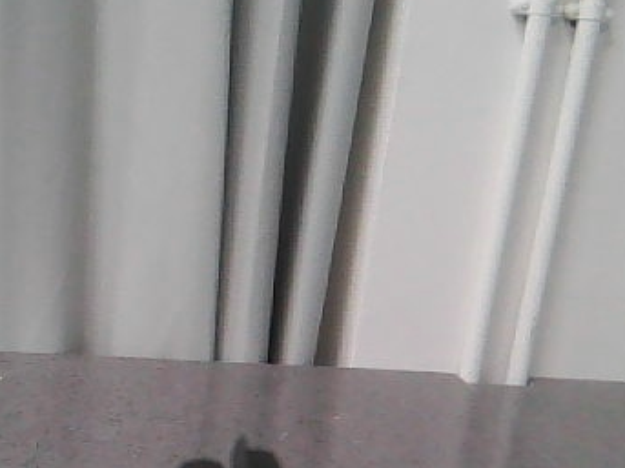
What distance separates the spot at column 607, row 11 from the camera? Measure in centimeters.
Around 82.0 centimetres.
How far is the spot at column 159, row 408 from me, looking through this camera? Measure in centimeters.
Around 69.7 centimetres.
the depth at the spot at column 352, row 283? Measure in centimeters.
Around 85.4 centimetres.
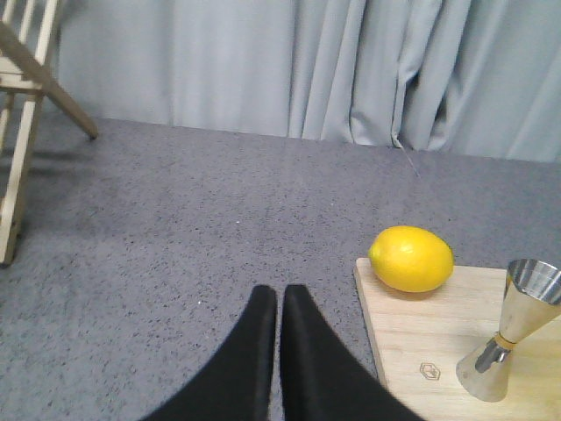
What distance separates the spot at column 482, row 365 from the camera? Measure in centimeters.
Around 35.0 centimetres.
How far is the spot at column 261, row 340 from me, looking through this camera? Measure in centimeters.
Around 8.4 centimetres.
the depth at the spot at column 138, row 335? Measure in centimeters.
Around 38.3 centimetres.
